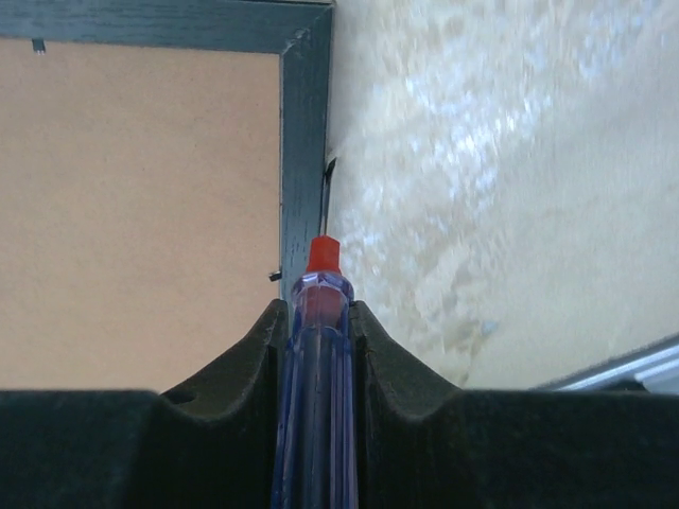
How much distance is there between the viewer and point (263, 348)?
0.327 feet

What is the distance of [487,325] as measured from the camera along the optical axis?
0.876 ft

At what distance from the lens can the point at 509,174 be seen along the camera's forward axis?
22.1 centimetres

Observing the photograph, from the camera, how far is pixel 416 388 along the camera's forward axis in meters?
0.078

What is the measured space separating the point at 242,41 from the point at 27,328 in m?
0.224

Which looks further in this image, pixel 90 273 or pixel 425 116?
pixel 90 273

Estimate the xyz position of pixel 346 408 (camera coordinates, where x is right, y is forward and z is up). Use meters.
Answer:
(0.001, 0.105, -0.035)

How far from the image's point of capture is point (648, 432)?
0.033 meters

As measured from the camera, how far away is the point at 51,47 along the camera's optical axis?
0.193 metres

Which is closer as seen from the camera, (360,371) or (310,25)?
(360,371)

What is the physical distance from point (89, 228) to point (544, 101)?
23.1 centimetres

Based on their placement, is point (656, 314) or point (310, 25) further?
point (656, 314)

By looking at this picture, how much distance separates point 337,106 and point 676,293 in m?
0.207

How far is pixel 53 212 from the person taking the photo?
23.5 centimetres

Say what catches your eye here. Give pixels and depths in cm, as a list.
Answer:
- blue-handled screwdriver (319, 361): 11.7 cm

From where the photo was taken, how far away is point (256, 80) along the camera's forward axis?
0.199m

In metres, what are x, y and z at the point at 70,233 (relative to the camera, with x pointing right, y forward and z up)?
(-0.145, 0.242, 0.011)

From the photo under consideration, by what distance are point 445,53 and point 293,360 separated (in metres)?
0.146
